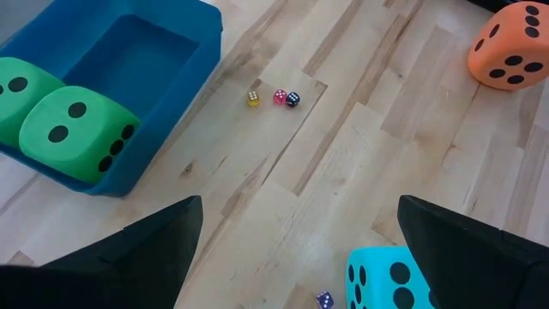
<question>With y measured upward from the image's bottom edge, is the y of the green die at 79,127 greater than the y of the tiny dice at 322,296?
A: no
B: yes</question>
<answer>B</answer>
<question>Would panning the wrist camera slightly left bring the blue tray at 130,48 nearer the image centre?
A: no
B: yes</question>
<answer>B</answer>
<question>To drag a cursor across this photo from the green die at 79,127 to the tiny dice at 322,296, which way would you move the mouse, right or left?
A: left
B: right</question>
<answer>B</answer>
<question>Sharing only one half of the picture, right or left, which half would mostly leave out the green die at 79,127?
A: right
B: left</question>
<answer>A</answer>
